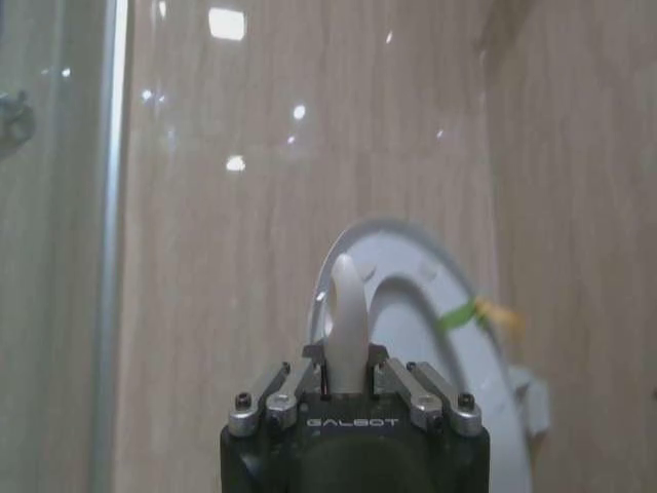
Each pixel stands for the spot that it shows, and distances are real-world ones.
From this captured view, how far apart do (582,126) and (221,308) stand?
936 mm

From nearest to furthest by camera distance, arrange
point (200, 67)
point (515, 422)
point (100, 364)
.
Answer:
point (515, 422), point (100, 364), point (200, 67)

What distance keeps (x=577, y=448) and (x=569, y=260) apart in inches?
13.17

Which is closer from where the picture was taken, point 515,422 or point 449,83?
point 515,422

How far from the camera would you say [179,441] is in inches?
29.09

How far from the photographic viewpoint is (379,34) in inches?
39.95

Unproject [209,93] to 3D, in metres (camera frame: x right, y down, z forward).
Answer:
(-0.325, -0.312, 0.888)

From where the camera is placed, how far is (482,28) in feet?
3.462

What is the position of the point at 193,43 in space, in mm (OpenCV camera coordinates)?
(-372, -416, 892)

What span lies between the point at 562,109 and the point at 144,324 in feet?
3.635

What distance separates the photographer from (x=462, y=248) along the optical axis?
978 mm

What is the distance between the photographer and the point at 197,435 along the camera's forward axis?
0.750 m

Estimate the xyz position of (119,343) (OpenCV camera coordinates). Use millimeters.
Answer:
(-463, 154, 723)

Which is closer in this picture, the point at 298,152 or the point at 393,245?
the point at 393,245

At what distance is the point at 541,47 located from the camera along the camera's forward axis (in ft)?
2.941

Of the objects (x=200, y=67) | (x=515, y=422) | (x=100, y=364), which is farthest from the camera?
(x=200, y=67)

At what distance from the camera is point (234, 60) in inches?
36.01

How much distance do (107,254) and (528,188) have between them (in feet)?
3.612

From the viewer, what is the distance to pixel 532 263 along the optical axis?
932mm

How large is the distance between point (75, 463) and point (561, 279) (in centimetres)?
114.5

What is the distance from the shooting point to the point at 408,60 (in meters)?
1.029

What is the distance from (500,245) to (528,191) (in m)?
0.138

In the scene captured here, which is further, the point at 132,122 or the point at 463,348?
the point at 132,122
